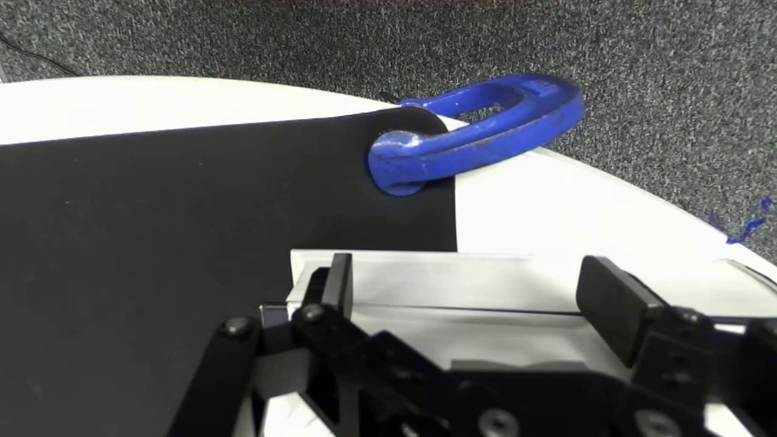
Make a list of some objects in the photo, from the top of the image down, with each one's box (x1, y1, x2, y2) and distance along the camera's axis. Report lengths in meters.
blue metal clamp: [368, 74, 584, 196]; 0.165 m
black mat: [0, 108, 456, 437]; 0.213 m

